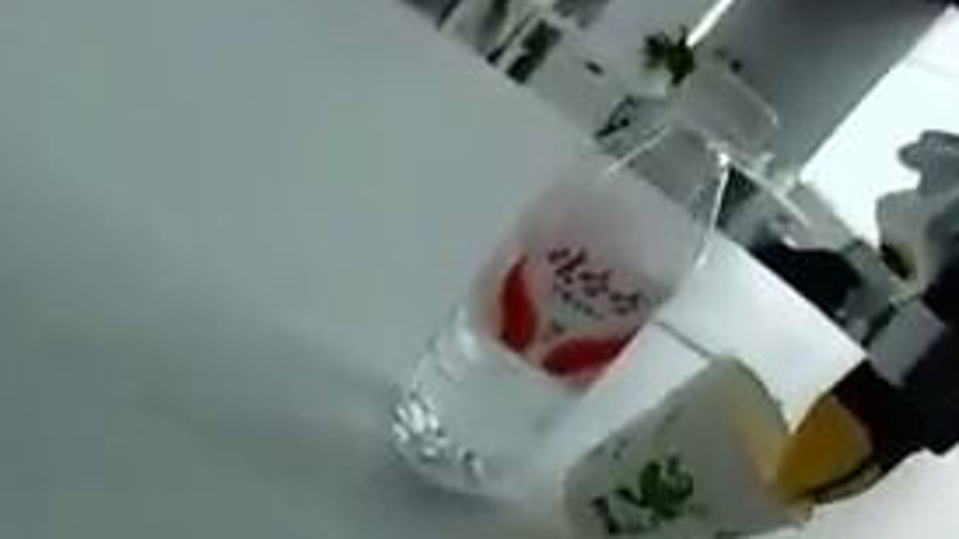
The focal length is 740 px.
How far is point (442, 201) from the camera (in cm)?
49.4
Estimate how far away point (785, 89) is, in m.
4.855
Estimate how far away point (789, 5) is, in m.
5.319
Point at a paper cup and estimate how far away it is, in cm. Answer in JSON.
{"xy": [673, 484], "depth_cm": 27.9}
